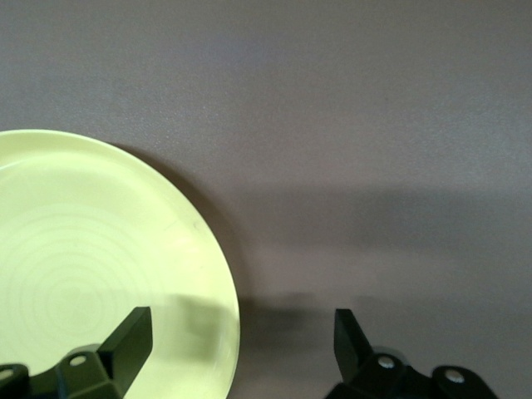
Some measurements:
- the yellow plate seen at (x=102, y=240) left-right offset from the gripper axis (cm; count right as positive): -7.3
- Up or down in image to aim the gripper at the yellow plate seen at (x=102, y=240): up
- camera-to-yellow plate seen at (x=102, y=240) distance (cm): 16.2
